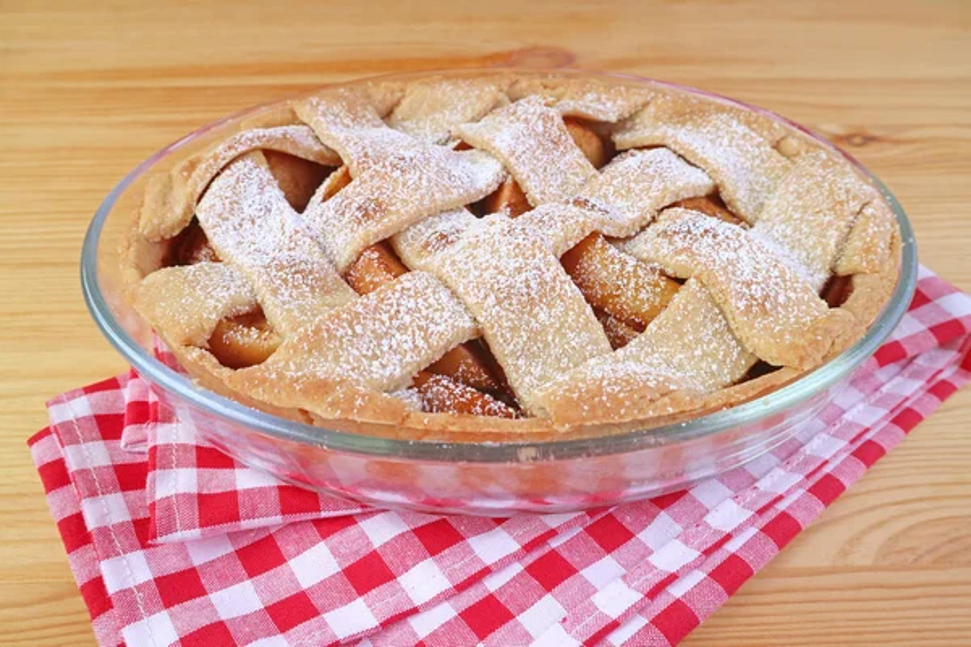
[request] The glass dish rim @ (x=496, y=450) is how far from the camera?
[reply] approximately 43.1 centimetres
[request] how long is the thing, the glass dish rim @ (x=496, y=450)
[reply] approximately 23.8 centimetres
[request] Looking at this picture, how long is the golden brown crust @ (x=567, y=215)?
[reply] approximately 27.1 centimetres
